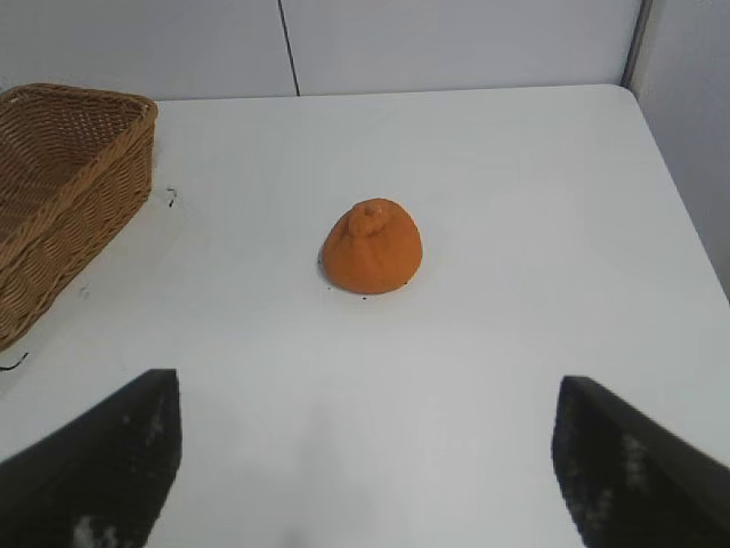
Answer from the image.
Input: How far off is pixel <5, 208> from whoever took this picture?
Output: Around 56.4 cm.
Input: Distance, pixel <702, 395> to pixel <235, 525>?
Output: Roughly 31.6 cm.
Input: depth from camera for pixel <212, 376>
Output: Roughly 43.3 cm from the viewpoint.
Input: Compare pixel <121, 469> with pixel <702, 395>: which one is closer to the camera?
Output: pixel <121, 469>
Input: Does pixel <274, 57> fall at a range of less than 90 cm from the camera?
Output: yes
